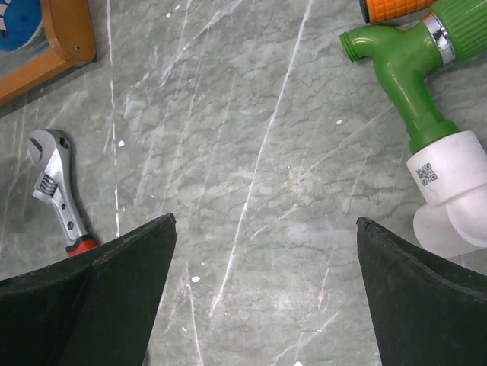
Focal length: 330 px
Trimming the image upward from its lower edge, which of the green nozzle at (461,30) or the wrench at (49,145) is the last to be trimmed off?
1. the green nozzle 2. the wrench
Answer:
1
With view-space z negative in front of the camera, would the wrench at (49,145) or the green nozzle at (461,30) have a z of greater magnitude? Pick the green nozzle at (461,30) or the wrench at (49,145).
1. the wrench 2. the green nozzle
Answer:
1
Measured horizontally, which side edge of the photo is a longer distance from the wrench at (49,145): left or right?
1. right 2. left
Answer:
1
